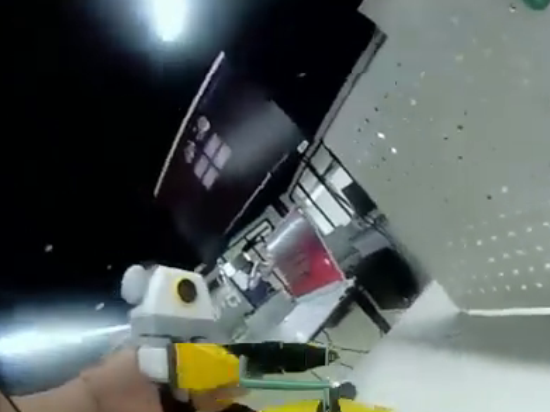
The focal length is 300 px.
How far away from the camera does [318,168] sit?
6.197 metres

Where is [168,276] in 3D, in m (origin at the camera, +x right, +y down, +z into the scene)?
(-0.096, 0.058, 0.247)

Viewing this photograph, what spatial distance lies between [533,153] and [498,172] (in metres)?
0.048

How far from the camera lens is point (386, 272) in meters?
2.488

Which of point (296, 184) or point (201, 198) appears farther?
point (296, 184)

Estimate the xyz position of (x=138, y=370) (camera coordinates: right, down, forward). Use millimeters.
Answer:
(-125, 133, 210)

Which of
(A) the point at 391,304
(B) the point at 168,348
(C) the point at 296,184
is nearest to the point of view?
(B) the point at 168,348

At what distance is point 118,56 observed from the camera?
1.907 metres

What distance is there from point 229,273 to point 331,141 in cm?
543.3

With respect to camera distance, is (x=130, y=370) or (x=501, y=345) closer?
(x=130, y=370)

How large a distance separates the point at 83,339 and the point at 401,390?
5.391m

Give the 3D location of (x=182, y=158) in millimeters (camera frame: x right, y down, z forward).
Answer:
(-290, -155, 893)

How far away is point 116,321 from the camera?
14.703 ft

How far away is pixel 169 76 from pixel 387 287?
9.115 feet

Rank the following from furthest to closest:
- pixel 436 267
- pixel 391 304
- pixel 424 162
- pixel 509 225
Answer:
1. pixel 391 304
2. pixel 436 267
3. pixel 424 162
4. pixel 509 225

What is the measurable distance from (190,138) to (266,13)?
7.017 feet

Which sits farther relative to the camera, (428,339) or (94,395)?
(428,339)

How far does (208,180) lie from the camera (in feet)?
2.789

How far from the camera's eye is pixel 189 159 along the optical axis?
0.878 m

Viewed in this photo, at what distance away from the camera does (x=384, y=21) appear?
8.042 ft

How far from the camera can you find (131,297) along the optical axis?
0.798 ft

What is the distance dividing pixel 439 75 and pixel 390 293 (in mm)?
2583

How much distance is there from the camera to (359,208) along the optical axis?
9.672ft
